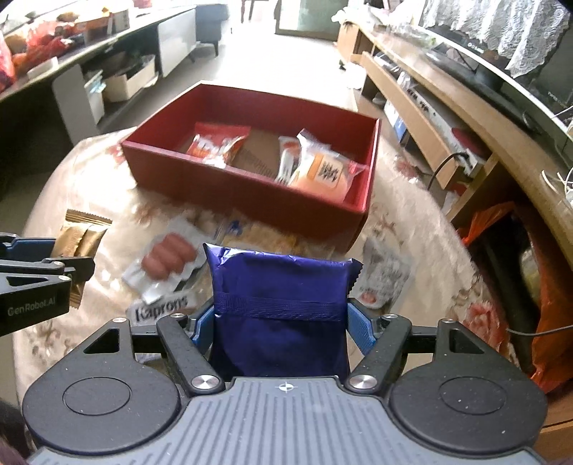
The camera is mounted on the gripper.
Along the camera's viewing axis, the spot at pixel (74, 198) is 11.5in out.
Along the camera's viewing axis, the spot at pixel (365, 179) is 10.9in out.
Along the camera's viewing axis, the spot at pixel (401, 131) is 27.5in out.
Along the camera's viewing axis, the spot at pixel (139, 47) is 30.5in out.
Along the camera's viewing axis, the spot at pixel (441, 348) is 2.6in out.
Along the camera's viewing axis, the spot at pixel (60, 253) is 5.8in out.
